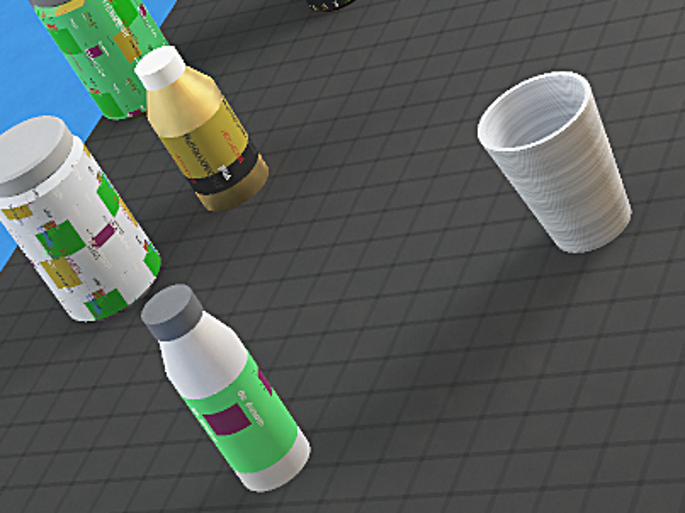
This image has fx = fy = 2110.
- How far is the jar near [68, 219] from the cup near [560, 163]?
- ~0.34 m.
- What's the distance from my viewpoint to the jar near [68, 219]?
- ~1.33 m.
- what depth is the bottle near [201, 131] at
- ~1.38 m.
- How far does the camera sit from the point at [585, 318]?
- ~1.15 m.
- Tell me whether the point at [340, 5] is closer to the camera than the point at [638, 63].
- No.
